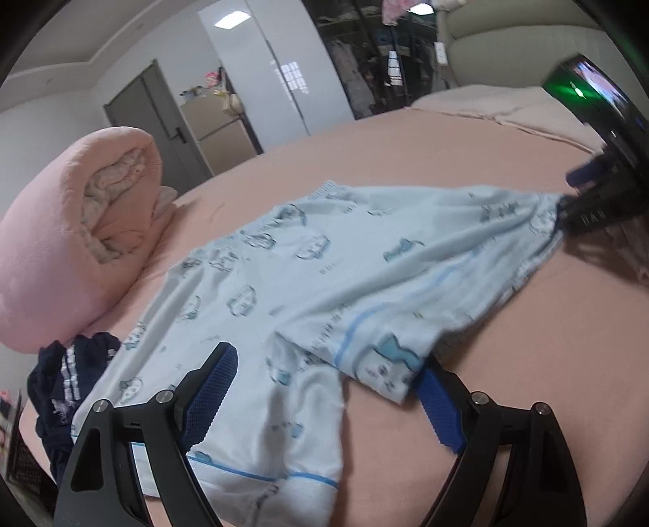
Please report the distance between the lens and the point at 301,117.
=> ~172 cm
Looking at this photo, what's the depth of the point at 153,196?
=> ~46 cm
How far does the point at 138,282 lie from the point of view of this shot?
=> ~38 cm
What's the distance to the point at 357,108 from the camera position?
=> ~151 cm
